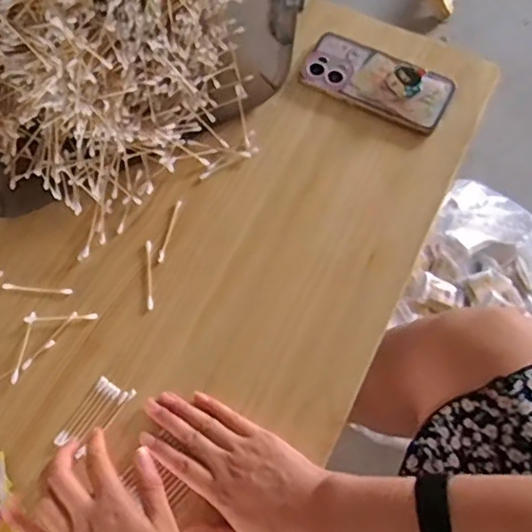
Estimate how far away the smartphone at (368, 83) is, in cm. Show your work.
Edges: (306, 55), (445, 111)
Physical size across the view ≈ 17.0 cm
Size in pixels = √((445 - 306)² + (111 - 55)²) = 150 px
Focal length ≈ 590 px
Depth = focal length × physical size / size in pixels = 590 × 17.0 / 150 = 66.9 cm
